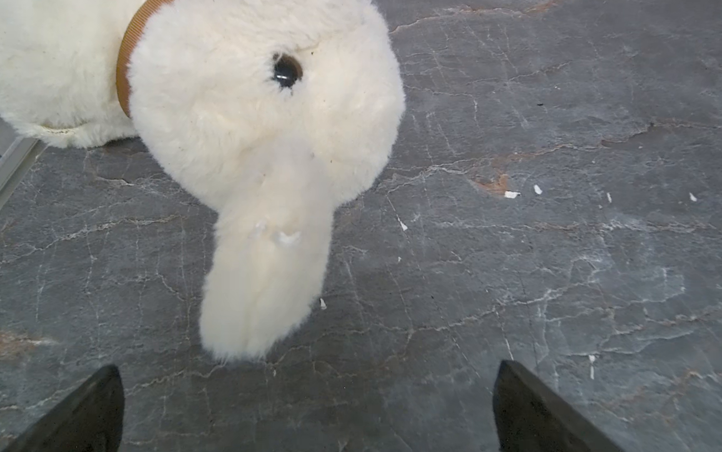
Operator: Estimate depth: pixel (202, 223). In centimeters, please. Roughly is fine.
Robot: 18 cm
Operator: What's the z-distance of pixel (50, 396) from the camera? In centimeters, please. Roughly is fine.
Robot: 14 cm
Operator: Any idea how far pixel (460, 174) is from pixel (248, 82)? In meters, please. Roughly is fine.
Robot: 0.13 m
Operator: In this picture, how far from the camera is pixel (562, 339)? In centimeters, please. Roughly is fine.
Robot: 17 cm
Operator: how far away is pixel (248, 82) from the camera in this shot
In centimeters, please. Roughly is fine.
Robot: 12 cm
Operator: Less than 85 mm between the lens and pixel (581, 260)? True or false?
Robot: False
